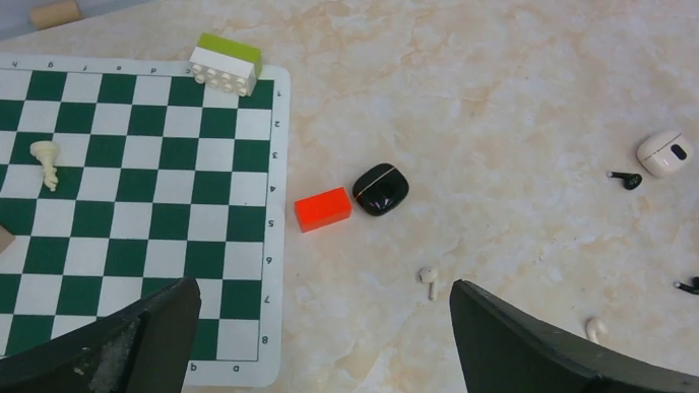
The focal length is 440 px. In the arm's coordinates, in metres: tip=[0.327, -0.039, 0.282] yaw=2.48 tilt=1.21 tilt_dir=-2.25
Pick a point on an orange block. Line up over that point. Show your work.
Orange block: pixel (324, 209)
Where the gripper would land: (311, 355)
Gap right in the picture ≈ 0.011 m
Gap up in the picture ≈ 0.131 m
Picture right, in the arm's axes = (cos(yaw), sin(yaw)) = (cos(2.48), sin(2.48)) = (-0.789, 0.614)
Picture up, in the arm's axes = (-sin(yaw), cos(yaw)) = (-0.614, -0.789)
Move = gap right × picture right + gap up × picture up = 0.011 × (-0.789, 0.614) + 0.131 × (-0.614, -0.789) = (-0.089, -0.097) m
New position = tip + move = (0.327, -0.039) + (-0.089, -0.097) = (0.238, -0.136) m
Distance to move = √((-0.089)² + (-0.097)²) = 0.132 m
Lined up before moving (within 0.02 m)? 0.132 ≥ 0.02, so no
